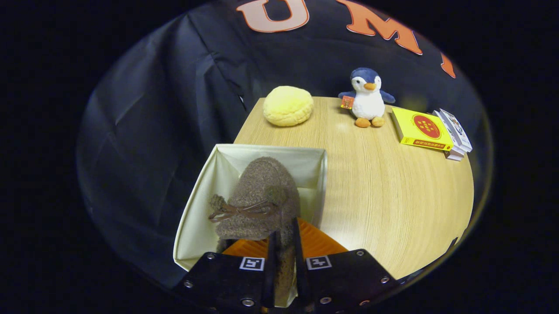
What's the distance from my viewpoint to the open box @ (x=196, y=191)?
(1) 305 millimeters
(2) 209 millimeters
(2) 209 millimeters
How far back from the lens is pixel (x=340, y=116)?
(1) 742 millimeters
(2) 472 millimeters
(2) 472 millimeters
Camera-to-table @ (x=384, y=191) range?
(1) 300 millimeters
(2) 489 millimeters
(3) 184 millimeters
(1) 300 millimeters
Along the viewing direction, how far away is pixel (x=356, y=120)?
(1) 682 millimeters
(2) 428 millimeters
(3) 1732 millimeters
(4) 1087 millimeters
(2) 428 millimeters
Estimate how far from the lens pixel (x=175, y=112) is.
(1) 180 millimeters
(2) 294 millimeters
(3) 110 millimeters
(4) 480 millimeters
(4) 480 millimeters
